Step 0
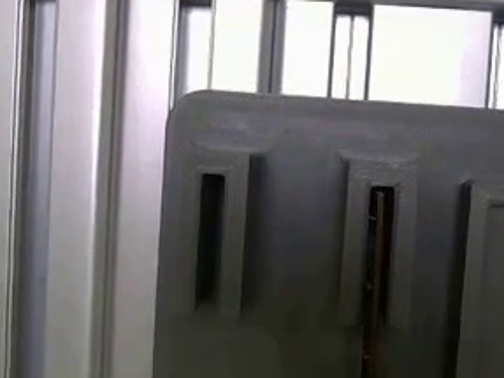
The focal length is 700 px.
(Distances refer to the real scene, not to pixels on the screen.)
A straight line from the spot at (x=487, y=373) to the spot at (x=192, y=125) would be 8.9 cm long.
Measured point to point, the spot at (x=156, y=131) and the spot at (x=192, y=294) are 4.3 cm apart.
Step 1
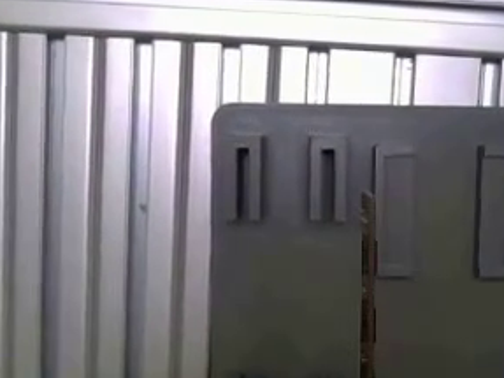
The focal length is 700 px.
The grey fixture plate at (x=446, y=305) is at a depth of 30.8 cm.
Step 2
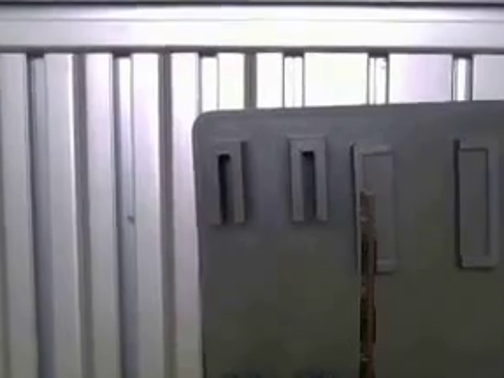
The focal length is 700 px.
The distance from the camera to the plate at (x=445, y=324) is 31.8 cm.
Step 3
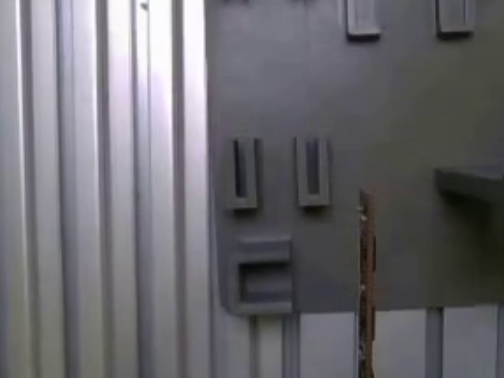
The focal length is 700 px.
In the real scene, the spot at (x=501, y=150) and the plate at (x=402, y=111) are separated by 5.6 cm, point to point.
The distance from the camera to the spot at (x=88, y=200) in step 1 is 32.5 cm.
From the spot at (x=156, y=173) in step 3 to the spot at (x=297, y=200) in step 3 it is 7.6 cm.
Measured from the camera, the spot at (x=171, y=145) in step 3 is 37.2 cm away.
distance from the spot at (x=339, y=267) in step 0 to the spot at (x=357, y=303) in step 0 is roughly 0.9 cm
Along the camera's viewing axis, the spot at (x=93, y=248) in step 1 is 32.7 cm out.
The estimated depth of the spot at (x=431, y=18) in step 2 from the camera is 31.7 cm.
